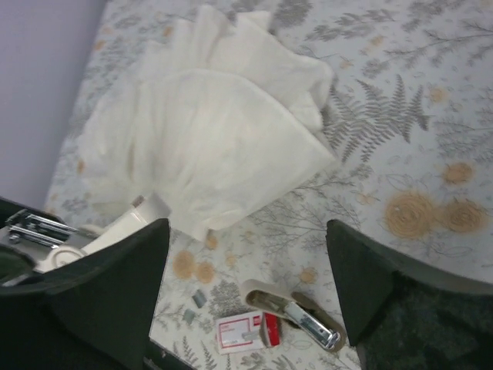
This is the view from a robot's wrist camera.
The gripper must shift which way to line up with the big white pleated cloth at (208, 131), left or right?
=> Left
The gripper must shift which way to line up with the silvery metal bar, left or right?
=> Right
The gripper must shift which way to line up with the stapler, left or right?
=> Left
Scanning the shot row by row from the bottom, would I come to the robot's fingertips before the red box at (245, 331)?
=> No
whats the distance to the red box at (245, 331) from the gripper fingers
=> 8.9 inches
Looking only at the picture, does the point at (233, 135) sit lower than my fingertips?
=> No
